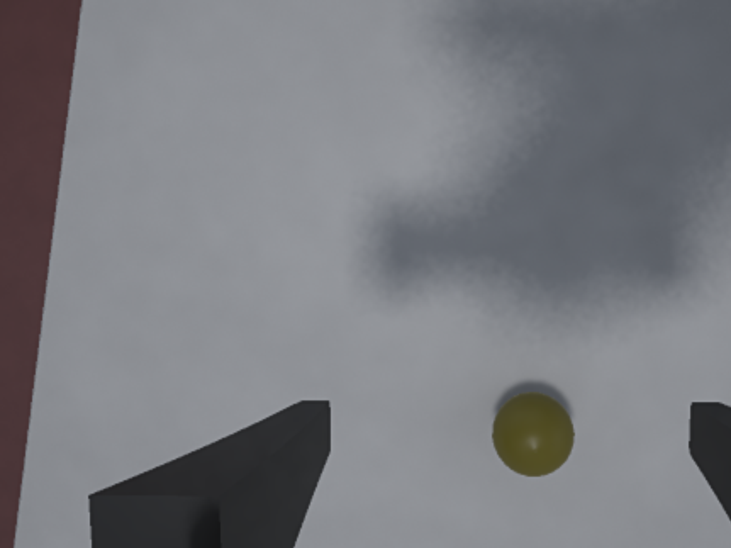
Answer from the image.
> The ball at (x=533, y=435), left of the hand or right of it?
right
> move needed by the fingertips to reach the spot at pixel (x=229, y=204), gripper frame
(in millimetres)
left 132 / up 47 / forward 181
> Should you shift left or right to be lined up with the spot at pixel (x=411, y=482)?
left
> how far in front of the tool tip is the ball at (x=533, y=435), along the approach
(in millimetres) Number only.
138
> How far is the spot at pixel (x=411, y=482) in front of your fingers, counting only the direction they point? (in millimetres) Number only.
179
